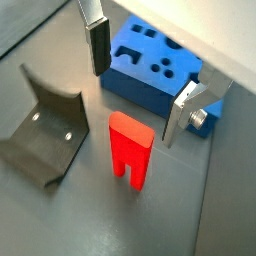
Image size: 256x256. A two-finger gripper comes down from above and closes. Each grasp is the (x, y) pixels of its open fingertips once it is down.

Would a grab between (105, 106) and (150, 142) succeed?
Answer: No

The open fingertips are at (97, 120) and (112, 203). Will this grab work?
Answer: No

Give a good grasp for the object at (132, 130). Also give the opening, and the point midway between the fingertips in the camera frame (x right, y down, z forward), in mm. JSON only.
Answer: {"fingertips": [[105, 128], [155, 170]], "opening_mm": 76, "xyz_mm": [5, 19, 194]}

